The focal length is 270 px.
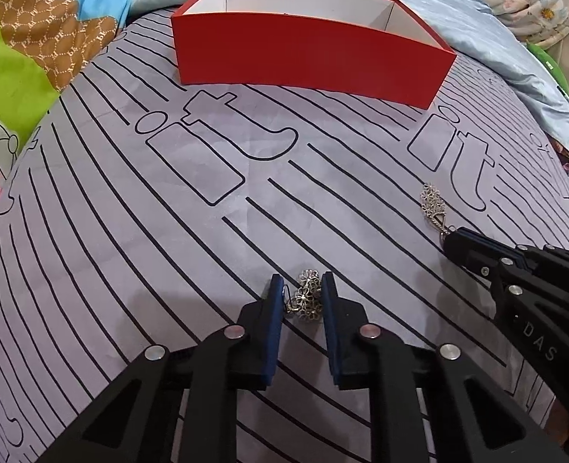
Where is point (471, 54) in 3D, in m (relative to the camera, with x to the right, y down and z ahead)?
(0.323, -0.303, 0.296)

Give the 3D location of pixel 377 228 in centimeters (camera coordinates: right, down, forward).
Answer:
(5.4, -0.1, 14.8)

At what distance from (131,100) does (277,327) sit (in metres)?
0.21

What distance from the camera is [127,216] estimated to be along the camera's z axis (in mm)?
136

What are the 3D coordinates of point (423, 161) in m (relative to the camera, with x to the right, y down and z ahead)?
(0.104, -0.051, 0.173)

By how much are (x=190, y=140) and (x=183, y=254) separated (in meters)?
0.08

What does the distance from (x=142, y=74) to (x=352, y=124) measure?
0.20 metres

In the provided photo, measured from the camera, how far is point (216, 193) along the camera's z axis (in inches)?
5.82

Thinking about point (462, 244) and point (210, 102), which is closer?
point (462, 244)

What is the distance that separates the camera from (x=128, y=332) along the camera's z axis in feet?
0.37

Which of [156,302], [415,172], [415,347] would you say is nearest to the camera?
[415,347]

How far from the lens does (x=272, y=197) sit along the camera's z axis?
15.0cm

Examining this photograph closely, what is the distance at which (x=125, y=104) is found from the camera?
173 mm

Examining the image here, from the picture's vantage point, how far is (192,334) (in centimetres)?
11.6

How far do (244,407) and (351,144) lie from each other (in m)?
0.17

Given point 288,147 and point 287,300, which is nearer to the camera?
point 287,300

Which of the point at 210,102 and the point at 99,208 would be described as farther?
the point at 210,102

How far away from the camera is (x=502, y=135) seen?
0.675 feet

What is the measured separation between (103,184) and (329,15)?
328mm

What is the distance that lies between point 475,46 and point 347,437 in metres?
0.55

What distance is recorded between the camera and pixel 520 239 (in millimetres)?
152

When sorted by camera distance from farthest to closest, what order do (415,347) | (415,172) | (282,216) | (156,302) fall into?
1. (415,172)
2. (282,216)
3. (156,302)
4. (415,347)

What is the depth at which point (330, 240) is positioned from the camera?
0.14m
